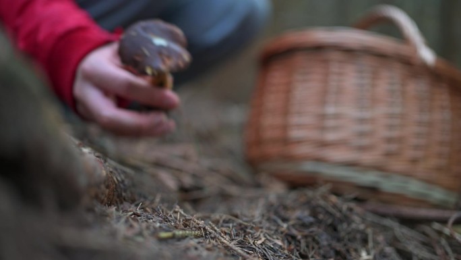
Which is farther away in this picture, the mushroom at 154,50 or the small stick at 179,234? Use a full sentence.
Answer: When the mushroom at 154,50 and the small stick at 179,234 are compared by camera distance, the farther is the mushroom.
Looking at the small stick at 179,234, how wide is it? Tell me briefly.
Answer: The width of the small stick at 179,234 is 0.008 m.
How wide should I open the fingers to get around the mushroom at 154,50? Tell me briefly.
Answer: The width of the mushroom at 154,50 is 0.092 m.
